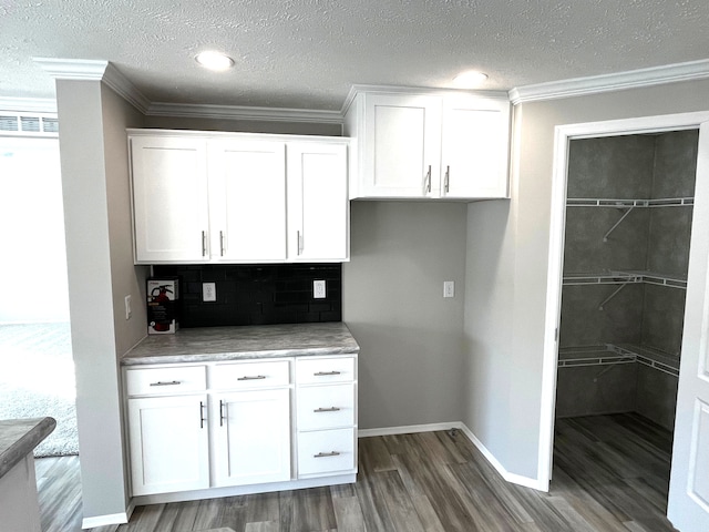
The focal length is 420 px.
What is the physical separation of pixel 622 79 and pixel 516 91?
51 cm

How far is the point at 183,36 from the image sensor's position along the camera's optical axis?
1.71 metres

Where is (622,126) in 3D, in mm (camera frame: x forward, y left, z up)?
(2211, -1420, 738)

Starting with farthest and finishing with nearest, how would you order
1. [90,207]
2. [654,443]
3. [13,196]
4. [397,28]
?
[13,196]
[654,443]
[90,207]
[397,28]

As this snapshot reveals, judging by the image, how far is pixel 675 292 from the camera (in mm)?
3264

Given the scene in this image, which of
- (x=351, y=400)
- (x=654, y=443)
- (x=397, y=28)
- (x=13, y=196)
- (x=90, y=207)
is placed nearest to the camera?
(x=397, y=28)

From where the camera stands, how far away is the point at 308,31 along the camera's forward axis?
1670mm

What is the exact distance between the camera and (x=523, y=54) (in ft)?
6.26

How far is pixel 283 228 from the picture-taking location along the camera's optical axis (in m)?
2.62

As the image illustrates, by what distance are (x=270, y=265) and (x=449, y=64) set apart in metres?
1.72

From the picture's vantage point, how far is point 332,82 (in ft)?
7.57

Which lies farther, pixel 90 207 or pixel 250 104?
pixel 250 104

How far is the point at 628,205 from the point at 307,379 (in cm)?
291

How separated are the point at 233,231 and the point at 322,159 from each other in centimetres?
72

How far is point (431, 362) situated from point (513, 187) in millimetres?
1476

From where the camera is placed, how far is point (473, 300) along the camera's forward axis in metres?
3.09

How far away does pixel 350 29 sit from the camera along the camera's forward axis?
65.0 inches

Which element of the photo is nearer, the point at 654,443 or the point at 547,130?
the point at 547,130

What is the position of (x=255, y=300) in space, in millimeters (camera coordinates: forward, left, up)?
(2975, 708, -249)

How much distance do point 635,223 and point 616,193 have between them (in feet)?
1.01

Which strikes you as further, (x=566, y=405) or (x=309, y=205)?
(x=566, y=405)

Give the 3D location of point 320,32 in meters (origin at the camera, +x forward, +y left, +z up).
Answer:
(1.68, 0.14, 0.94)

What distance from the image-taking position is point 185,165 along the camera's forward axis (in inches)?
97.5
